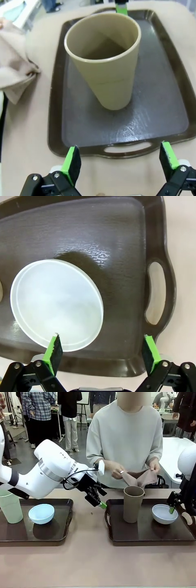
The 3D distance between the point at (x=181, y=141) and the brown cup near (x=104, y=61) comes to 0.188 m.
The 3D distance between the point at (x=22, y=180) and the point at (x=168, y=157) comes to 0.294 m.
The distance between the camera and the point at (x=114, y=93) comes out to 0.210 m.
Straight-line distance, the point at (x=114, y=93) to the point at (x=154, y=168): 0.149 m.
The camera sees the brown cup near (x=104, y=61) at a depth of 0.140 m.
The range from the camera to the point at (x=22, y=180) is 0.253 m.
